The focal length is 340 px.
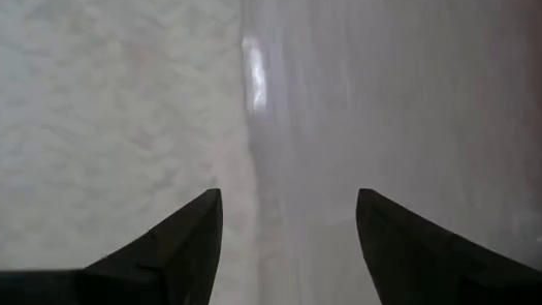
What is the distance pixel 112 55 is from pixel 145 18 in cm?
3.3

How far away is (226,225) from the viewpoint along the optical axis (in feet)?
0.794

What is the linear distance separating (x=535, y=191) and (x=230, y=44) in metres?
0.303

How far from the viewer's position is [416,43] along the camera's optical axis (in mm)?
267

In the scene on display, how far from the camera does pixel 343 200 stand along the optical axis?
10.33 inches

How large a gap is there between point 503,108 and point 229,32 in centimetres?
24.4

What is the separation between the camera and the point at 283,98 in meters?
0.244

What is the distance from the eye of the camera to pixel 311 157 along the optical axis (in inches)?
9.97

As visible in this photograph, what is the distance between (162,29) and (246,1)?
6.2cm

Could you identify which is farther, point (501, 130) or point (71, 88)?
point (501, 130)

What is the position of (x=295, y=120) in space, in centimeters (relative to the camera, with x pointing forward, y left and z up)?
(24.8, -1.8, 2.4)

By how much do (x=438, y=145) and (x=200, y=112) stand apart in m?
0.195

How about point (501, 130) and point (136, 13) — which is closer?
point (136, 13)

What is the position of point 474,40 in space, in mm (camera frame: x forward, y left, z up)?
(281, -170, 93)

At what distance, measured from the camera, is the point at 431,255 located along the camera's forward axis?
0.218 feet

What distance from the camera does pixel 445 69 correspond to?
0.275 metres

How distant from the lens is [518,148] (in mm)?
302

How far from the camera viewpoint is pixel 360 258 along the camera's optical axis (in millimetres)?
271

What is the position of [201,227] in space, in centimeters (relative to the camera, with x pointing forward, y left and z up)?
(7.7, 1.6, -1.8)

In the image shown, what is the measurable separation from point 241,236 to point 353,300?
0.360ft
